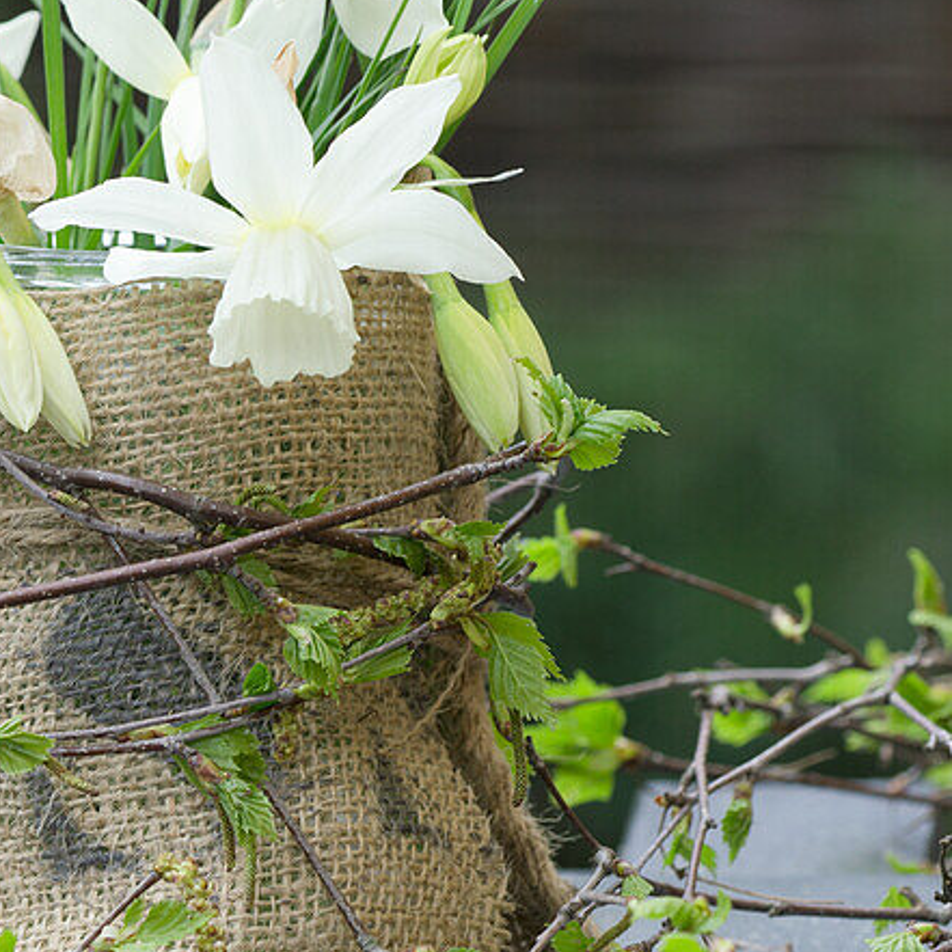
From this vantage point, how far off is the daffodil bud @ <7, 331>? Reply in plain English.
51cm or so.
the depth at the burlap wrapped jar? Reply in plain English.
53cm from the camera.
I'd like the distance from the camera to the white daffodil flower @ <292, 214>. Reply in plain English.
Approximately 51cm.
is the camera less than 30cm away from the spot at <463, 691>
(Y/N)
N
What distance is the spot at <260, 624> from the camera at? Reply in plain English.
53cm.
